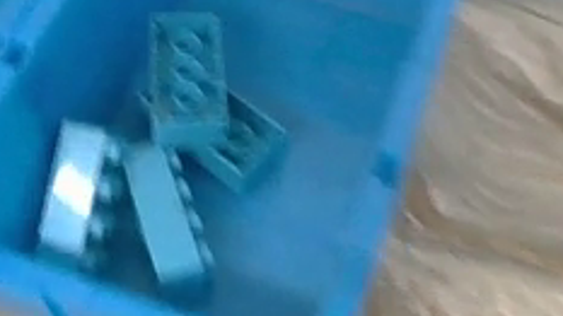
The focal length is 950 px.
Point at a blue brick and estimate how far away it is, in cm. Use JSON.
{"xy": [184, 85], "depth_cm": 41.6}
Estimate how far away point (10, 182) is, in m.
0.367
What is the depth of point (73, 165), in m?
0.388
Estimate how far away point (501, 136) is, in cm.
45.8
